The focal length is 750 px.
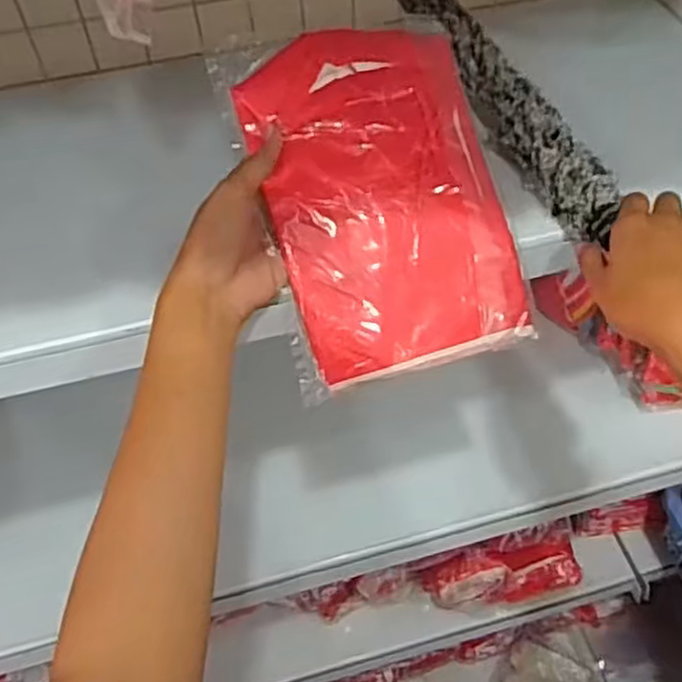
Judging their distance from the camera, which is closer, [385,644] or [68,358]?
[68,358]

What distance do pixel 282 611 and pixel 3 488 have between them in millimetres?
415

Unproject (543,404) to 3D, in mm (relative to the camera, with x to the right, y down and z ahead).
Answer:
(228, 72, 839)

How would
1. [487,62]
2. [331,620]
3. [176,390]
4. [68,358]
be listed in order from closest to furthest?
1. [176,390]
2. [68,358]
3. [487,62]
4. [331,620]

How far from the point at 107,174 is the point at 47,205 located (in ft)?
0.170

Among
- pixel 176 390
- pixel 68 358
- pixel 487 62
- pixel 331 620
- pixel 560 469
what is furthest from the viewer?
pixel 331 620

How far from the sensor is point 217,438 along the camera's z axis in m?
0.429

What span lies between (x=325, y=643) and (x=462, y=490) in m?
0.405

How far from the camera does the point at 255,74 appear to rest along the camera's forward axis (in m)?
0.496

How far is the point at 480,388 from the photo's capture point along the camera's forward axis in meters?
0.857

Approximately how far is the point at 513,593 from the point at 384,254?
0.661 meters

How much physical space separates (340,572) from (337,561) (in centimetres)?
1.2

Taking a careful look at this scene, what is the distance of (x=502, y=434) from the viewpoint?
0.816 meters

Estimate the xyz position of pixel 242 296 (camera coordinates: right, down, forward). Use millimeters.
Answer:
(-60, -27, 468)

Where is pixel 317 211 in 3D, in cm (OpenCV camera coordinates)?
(-1.5, -8.3, 49.2)

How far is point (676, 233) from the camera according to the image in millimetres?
431

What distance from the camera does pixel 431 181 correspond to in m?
0.496

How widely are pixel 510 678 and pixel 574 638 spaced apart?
15.6 centimetres

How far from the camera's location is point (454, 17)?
2.046 feet

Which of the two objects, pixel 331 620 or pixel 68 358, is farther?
pixel 331 620

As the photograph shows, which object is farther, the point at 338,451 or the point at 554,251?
the point at 338,451

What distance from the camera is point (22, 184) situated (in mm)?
603

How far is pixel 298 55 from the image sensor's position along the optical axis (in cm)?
50.1
